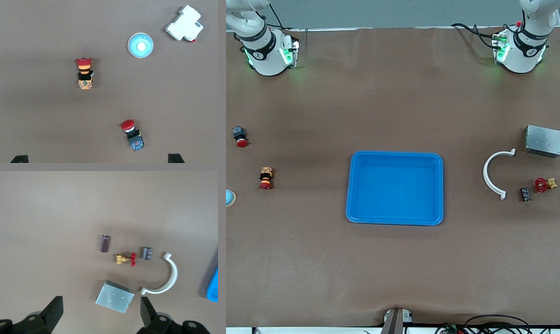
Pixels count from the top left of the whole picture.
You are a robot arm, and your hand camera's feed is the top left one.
Operator: From where this photo was taken, how far away is the spot at (187,2)? Measure in mm. A rough figure will do. Leave out the unit.
Robot: 575
Operator: Give me the range from the camera to the bells @ (141,45). Measure in mm. A rough figure will do. Leave out the unit.
Robot: 569
Operator: Where along the depth axis is the spot at (41,18), counting from the camera? Measure in mm. A rough figure will do. Leave out the unit.
Robot: 598
Operator: From where this photo was taken, how far away is the spot at (201,70)? Measure in mm. A rough figure will do. Leave out the unit.
Robot: 613
Operator: Could you check if the spot at (129,72) is closer to the camera than 1000 millimeters? Yes or no?
Robot: Yes
Operator: How far does the camera sit from the spot at (211,97)? Measure in mm. A rough figure will do. Leave out the unit.
Robot: 628
